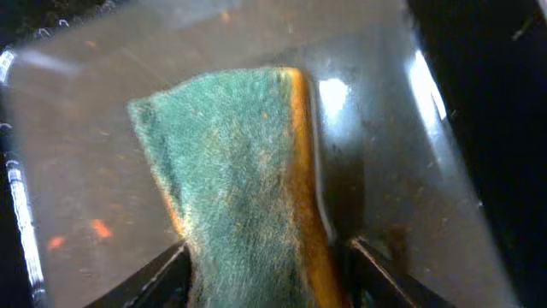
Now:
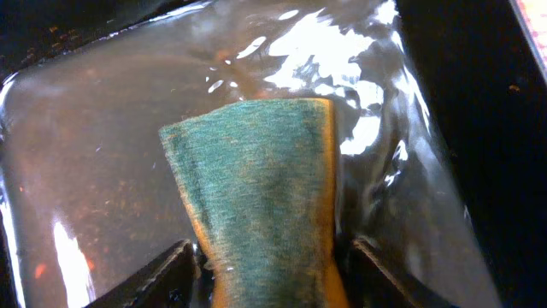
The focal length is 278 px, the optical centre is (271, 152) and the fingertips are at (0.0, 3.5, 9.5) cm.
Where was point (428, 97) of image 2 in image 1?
[429, 58]
